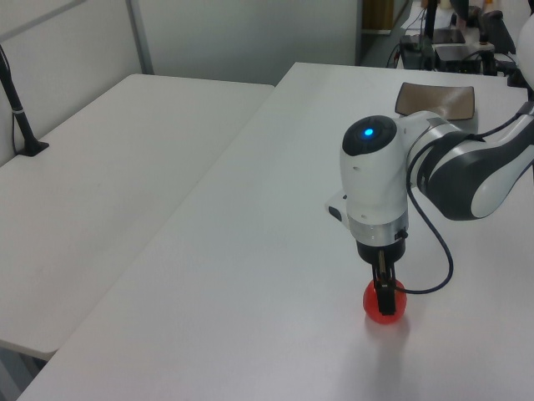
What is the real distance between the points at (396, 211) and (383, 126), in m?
0.125
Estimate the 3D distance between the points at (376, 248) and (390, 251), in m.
0.022
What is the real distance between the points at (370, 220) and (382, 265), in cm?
10.7
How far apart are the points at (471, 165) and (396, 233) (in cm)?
15.7
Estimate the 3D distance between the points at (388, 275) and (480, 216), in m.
0.197
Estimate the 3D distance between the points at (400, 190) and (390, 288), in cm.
17.3
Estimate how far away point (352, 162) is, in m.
0.647
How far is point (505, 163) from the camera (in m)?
0.612
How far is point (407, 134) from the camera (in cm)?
65.6
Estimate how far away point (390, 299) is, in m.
0.779
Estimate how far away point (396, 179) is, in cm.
65.7
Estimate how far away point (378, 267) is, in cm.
78.1
